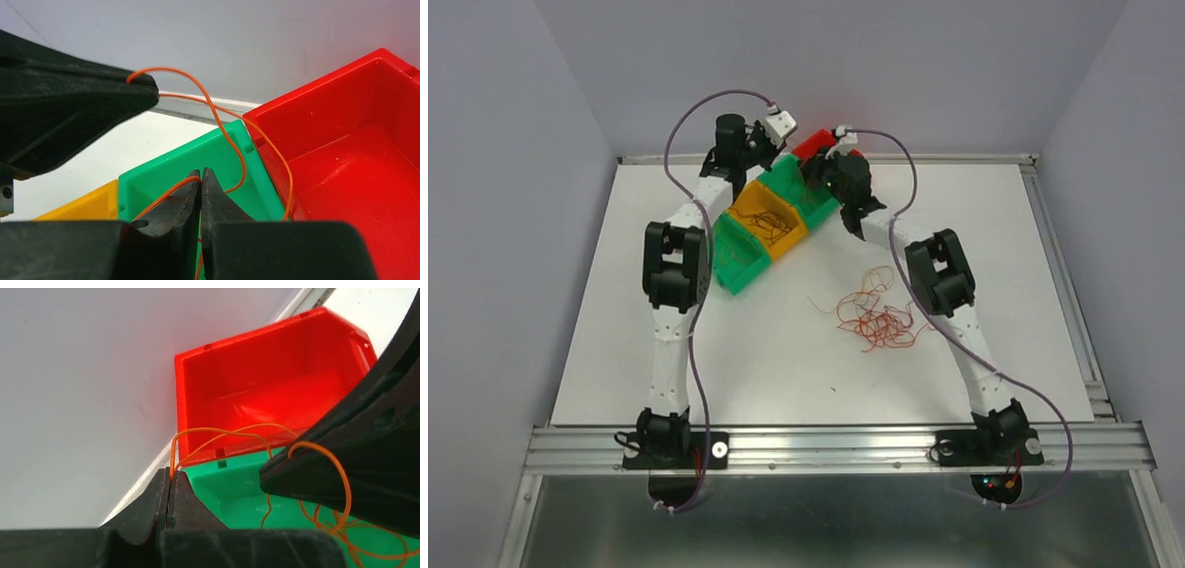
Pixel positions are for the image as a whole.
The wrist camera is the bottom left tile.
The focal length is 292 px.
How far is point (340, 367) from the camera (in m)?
0.279
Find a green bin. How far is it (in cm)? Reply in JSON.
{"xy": [365, 560], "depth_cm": 22.0}
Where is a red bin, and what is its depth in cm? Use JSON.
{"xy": [272, 394], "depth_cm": 31.0}
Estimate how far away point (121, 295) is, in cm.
21.0
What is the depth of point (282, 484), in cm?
15.6
